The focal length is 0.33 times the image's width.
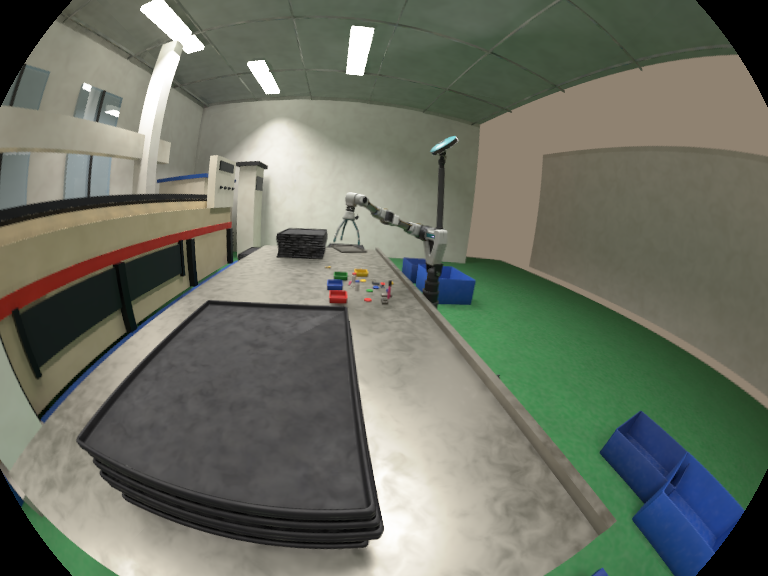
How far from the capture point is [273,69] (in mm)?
3803

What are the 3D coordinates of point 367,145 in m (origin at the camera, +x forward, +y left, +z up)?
(6.245, 0.451, 3.897)

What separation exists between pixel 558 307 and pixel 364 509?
5.467 metres

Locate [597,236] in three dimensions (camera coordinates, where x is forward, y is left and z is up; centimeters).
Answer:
(575.3, -648.0, 156.3)

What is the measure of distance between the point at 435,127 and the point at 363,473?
7963 mm

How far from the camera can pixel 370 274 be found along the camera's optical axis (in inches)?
79.81

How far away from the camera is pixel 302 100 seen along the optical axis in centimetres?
549.1

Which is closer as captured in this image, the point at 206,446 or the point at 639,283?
the point at 206,446

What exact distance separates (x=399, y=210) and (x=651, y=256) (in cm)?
721.0

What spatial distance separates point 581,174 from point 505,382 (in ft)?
26.712

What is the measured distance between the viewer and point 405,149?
21.138 feet

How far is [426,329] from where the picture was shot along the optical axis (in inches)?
45.84

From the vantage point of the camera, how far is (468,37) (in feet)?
8.340

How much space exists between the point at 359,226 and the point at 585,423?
660.5 cm

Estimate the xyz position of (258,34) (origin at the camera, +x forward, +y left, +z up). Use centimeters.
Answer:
(244.5, 216.3, 436.9)

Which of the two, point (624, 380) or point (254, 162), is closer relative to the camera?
point (624, 380)

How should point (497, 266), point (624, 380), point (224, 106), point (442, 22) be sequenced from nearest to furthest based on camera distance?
point (624, 380) < point (442, 22) < point (224, 106) < point (497, 266)

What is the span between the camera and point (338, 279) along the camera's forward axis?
5.806 feet

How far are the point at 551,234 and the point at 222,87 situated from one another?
11278mm

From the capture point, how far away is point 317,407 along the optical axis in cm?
40.8

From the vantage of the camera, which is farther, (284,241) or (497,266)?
(497,266)

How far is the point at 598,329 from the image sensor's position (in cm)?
335.8

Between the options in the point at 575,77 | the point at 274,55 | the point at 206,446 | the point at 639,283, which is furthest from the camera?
the point at 639,283
